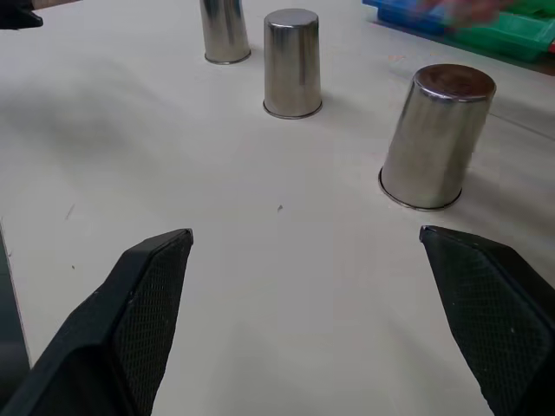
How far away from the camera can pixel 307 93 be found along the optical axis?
11.98 inches

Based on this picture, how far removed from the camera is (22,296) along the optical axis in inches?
8.02

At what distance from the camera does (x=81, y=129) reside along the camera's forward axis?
1.060 feet

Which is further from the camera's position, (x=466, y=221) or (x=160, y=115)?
(x=160, y=115)

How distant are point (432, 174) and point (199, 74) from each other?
289 mm

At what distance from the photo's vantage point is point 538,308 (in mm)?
59

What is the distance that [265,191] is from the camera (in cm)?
25.6

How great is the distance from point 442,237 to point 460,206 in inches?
6.79

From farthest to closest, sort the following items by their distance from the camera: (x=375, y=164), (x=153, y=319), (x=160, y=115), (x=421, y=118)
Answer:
(x=160, y=115), (x=375, y=164), (x=421, y=118), (x=153, y=319)

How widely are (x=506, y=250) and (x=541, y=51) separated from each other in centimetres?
42.1

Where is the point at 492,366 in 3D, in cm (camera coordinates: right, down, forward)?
(4.5, 3.2, 6.9)

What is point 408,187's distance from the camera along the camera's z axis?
235 mm

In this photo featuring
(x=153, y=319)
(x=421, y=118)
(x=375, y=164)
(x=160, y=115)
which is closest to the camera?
(x=153, y=319)

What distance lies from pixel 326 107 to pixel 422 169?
0.14 m

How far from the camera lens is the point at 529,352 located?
0.06 meters

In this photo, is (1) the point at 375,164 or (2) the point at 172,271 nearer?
(2) the point at 172,271

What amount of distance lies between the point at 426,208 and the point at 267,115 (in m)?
0.17

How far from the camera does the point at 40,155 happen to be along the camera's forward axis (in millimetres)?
297

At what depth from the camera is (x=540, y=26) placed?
0.35m

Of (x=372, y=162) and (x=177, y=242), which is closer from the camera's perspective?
(x=177, y=242)

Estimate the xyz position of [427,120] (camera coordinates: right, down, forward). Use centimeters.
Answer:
(9.4, -5.4, 20.7)

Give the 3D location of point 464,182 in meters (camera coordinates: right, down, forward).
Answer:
(0.144, -0.019, 0.254)

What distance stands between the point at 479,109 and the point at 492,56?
0.28 meters
